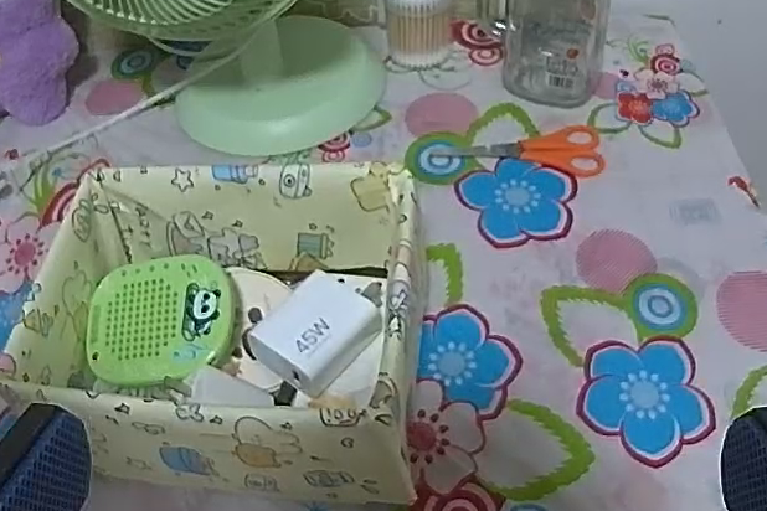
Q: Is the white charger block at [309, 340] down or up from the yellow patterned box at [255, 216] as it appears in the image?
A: down
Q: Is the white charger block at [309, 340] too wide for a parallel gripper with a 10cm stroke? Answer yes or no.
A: no
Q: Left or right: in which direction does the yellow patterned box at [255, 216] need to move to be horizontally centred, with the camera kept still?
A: right
